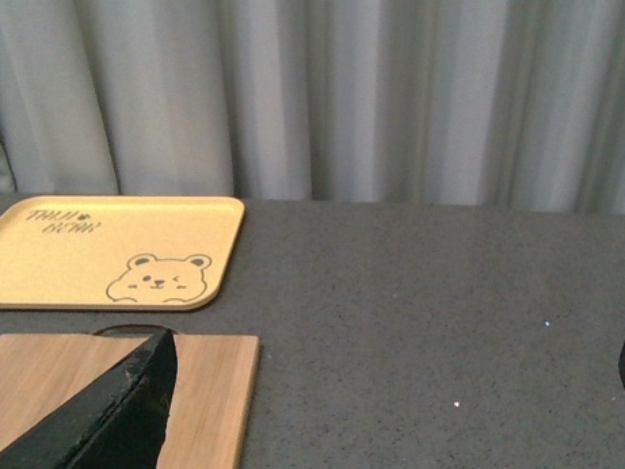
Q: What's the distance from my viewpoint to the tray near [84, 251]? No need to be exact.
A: 26 in
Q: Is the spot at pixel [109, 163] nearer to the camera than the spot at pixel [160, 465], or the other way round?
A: The spot at pixel [160, 465]
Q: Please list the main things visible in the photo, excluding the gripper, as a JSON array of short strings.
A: ["yellow tray with a bear drawing", "wooden board", "dark speckled surface", "grey curtain"]
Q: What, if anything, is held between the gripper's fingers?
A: Nothing
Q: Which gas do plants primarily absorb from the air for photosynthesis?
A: Carbon dioxide
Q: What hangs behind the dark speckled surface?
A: A grey curtain
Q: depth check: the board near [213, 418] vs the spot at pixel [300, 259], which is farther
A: The spot at pixel [300, 259]
